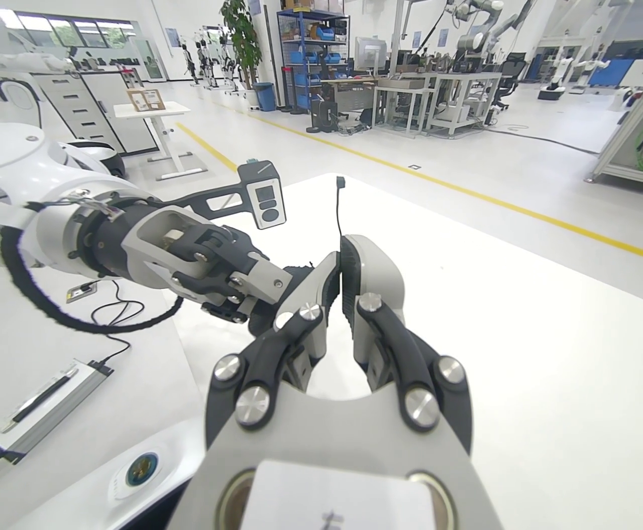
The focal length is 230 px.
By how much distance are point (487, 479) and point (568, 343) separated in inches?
8.71

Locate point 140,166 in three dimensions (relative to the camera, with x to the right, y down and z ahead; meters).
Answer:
(-2.332, -0.948, 2.615)

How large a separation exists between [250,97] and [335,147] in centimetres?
325.8

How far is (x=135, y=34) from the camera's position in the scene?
5079 millimetres

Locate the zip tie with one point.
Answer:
[337, 210]

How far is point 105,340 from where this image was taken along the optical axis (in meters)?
1.03

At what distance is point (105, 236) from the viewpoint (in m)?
0.16

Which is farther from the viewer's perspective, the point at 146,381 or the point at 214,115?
the point at 214,115

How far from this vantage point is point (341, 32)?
13.584 feet

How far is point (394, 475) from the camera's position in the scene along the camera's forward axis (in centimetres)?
4.9

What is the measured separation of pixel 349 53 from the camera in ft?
14.63

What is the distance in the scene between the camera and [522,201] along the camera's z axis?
201.5cm

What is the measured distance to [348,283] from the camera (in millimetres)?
114

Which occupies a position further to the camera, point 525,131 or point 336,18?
point 336,18

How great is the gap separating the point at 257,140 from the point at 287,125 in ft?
3.01

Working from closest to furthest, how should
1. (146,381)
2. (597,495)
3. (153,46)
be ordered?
(597,495), (146,381), (153,46)

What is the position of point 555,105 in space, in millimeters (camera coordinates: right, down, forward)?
(4562, -3031, 4761)

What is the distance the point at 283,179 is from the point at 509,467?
2.52 meters
